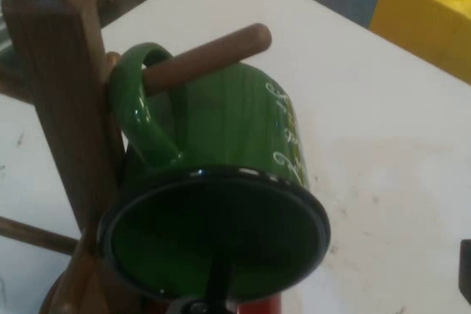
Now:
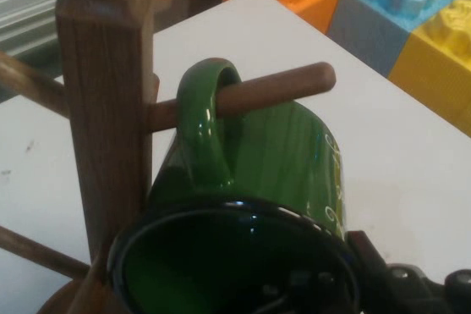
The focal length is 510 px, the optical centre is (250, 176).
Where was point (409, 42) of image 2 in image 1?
out of view
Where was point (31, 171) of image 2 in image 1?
[24, 163]
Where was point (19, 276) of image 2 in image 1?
[27, 263]
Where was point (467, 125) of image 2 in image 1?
[451, 64]
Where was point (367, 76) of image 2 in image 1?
[343, 27]
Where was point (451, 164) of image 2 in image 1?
[433, 104]
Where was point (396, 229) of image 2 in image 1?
[383, 175]
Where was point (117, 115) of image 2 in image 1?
[77, 97]
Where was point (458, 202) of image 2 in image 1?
[443, 141]
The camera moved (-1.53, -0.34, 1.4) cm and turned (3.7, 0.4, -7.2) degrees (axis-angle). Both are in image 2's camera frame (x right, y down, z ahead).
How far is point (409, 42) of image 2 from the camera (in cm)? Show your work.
Match in image 1: out of view, so can't triangulate
Estimated depth: about 92.0 cm
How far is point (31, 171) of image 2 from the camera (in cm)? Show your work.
Match in image 1: (24, 163)
Lens distortion: small
With the camera's turn undone = (24, 163) rotated by (-3.7, -0.4, 7.2) degrees = (21, 167)
Disparity in x = 21 - 31 = -10 px
Pixels from centre = 21 - 250 = -229 px
Depth = (focal length * move right - pixels from centre * move ahead) / disparity = (510 * (-1.53) - (-229) * 1.4) / (-10) = (-780.3 - (-320.6)) / (-10) = -459.7 / (-10) = 46.0 cm
